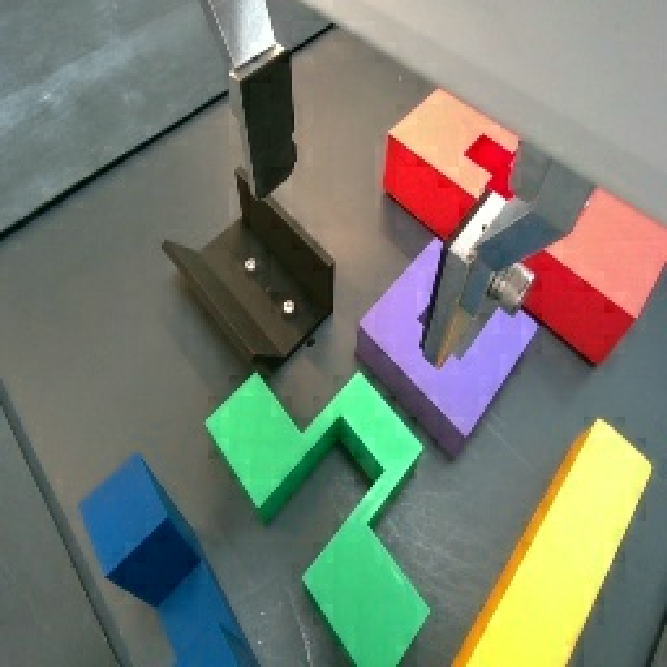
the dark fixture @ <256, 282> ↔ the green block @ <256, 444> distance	12.7 cm
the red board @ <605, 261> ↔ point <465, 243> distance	26.8 cm
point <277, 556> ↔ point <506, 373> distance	18.7 cm
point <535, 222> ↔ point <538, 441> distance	24.9 cm
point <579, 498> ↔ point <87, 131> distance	49.4 cm
